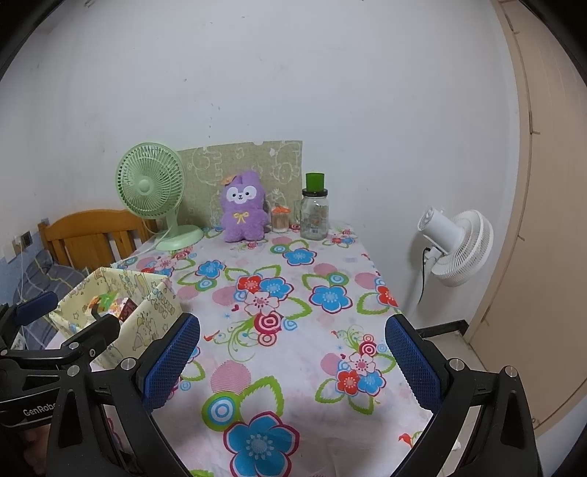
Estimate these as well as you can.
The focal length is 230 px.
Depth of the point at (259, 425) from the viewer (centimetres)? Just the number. 20.2
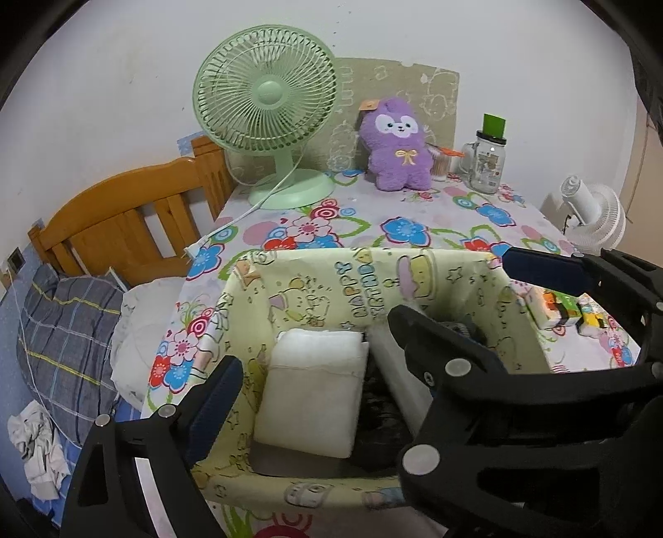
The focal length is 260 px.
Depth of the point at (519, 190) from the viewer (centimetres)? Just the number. 62.6
